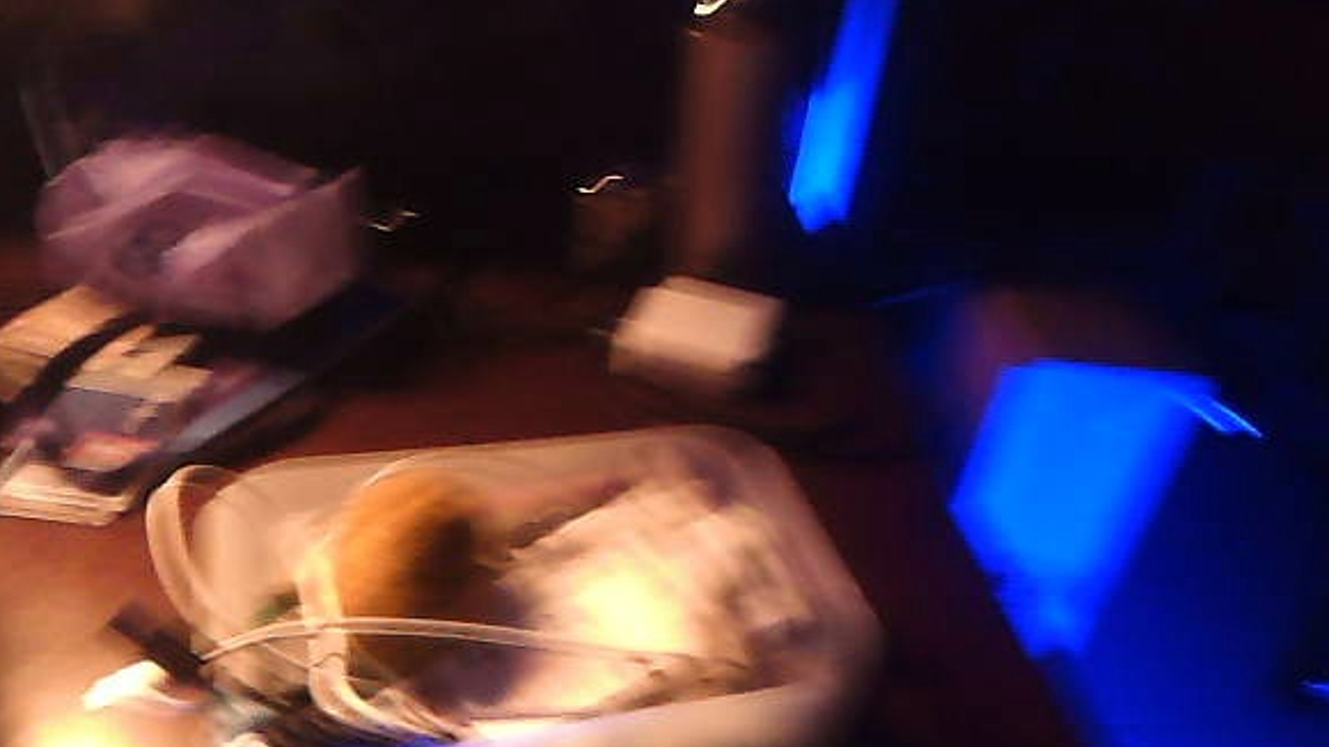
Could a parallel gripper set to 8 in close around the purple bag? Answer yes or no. Yes.
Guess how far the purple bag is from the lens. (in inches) About 22.2 in.
